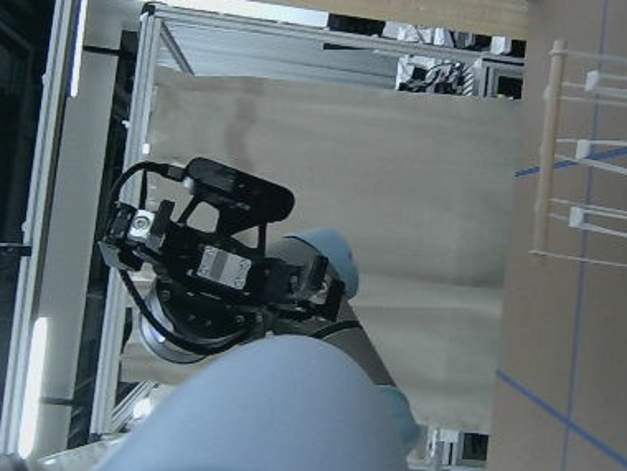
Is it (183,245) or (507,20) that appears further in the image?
(507,20)

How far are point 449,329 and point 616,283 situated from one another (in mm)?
738

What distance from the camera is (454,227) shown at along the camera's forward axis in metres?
1.70

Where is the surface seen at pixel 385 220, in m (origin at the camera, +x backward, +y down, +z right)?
(-1.704, -0.033, 0.162)

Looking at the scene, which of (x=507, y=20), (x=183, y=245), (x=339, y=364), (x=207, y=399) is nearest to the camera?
(x=207, y=399)

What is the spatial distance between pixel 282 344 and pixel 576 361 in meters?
0.92

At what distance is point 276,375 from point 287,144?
150.6 centimetres

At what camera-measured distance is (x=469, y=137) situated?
169.4 centimetres

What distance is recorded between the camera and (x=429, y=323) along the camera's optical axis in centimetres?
168.5

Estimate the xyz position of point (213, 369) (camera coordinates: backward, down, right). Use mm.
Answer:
(-253, 43, -32)

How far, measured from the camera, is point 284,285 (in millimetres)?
659

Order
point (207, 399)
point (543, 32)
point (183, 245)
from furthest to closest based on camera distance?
point (543, 32) → point (183, 245) → point (207, 399)

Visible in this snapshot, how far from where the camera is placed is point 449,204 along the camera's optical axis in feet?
5.57

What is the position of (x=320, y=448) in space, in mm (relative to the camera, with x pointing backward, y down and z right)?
(-181, 50, 2)

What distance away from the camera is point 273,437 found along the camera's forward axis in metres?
0.18

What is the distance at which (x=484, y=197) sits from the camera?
169.6 centimetres

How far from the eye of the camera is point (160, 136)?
1735 mm

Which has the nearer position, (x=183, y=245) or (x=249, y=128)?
(x=183, y=245)

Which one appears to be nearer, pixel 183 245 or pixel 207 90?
pixel 183 245

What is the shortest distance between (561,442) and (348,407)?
0.98 metres

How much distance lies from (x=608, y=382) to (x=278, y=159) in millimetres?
944

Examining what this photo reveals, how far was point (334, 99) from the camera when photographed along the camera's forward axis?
1.70m

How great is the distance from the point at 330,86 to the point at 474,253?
49.6 centimetres
